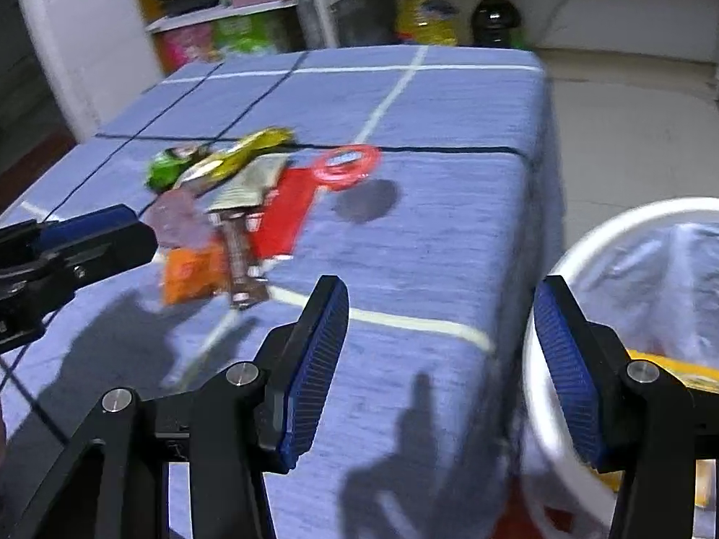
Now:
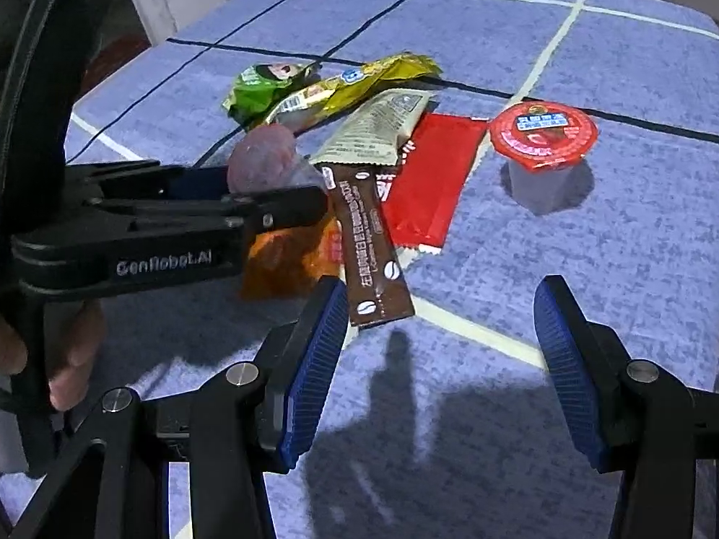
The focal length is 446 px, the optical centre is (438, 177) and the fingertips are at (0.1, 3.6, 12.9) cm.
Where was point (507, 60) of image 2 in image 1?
[350, 121]
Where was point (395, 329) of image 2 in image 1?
[261, 308]
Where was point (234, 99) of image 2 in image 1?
[151, 175]
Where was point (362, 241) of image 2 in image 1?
[237, 257]
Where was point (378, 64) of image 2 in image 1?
[249, 138]
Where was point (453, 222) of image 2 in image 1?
[299, 238]
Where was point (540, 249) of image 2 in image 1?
[355, 245]
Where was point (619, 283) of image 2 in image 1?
[410, 259]
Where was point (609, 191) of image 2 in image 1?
[410, 201]
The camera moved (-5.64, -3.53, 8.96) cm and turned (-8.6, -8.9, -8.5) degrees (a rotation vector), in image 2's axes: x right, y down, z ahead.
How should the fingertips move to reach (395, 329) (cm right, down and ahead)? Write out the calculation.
In image 1: (261, 308)
Lens distortion: noticeable, but triangulation still works here
Without the rotation = (261, 308) rotated by (8.6, 8.9, 8.5) degrees = (330, 213)
Parallax in y = 213 − 329 = -116 px
Pixels from centre = 213 − 177 = 36 px
Depth = (focal length × move down − pixels from centre × move ahead) / parallax = (446 × (-3.53) − 36 × 8.96) / (-116) = (-1574.38 − 322.56) / (-116) = -1896.94 / (-116) = 16.4 cm
Right of the camera ≈ -1.6 cm
Down from the camera ≈ 5.8 cm
Offset = (right, down, depth) − fingertips = (-1.6, 5.8, 16.4) − (0.1, 3.6, 12.9) = (-1.7, 2.2, 3.5) cm
Between the fingers? no
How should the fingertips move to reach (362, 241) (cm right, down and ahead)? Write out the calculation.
In image 1: (237, 257)
Lens distortion: noticeable, but triangulation still works here
Without the rotation = (237, 257) rotated by (8.6, 8.9, 8.5) degrees = (313, 163)
Parallax in y = 163 − 241 = -78 px
Pixels from centre = 163 − 177 = -14 px
Depth = (focal length × move down − pixels from centre × move ahead) / parallax = (446 × (-3.53) − (-14) × 8.96) / (-78) = (-1574.38 − (-125.44)) / (-78) = -1448.94 / (-78) = 18.6 cm
Right of the camera = (x − centre x) × depth / focal length = (362 − 438) × 18.6 / 446 = -3.2 cm
Down from the camera = (y − centre y) × depth / focal length = (241 − 177) × 18.6 / 446 = 2.7 cm
Offset = (right, down, depth) − fingertips = (-3.2, 2.7, 18.6) − (0.1, 3.6, 12.9) = (-3.3, -0.9, 5.7) cm
Between the fingers? no
